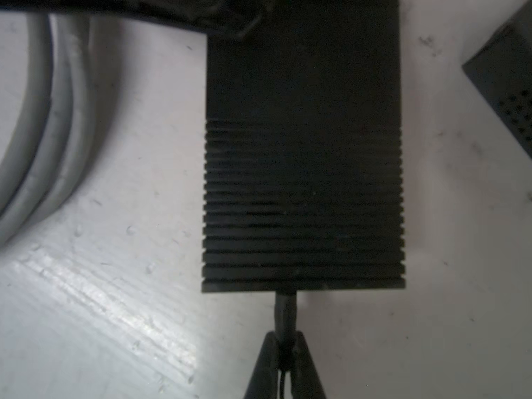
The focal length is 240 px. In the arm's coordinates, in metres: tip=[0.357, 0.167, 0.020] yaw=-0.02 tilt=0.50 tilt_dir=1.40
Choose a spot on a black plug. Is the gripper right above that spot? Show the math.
Black plug: pixel (285, 310)
Spot straight below the gripper: (280, 331)
Error right in the image ≈ 0.001 m
Error up in the image ≈ 0.016 m
Image right, in the arm's axes = (cos(yaw), sin(yaw)) = (cos(-0.02), sin(-0.02)) = (1.000, -0.020)
Image up, in the arm's axes = (-sin(yaw), cos(yaw)) = (0.020, 1.000)
Move = error right × image right + error up × image up = 0.001 × (1.000, -0.020) + 0.016 × (0.020, 1.000) = (0.001, 0.016) m
Goal = tip + move = (0.357, 0.167) + (0.001, 0.016) = (0.358, 0.183) m
Distance to move = √(0.001² + 0.016²) = 0.016 m
Lined up (within 0.02 m)? 0.016 < 0.02, so yes
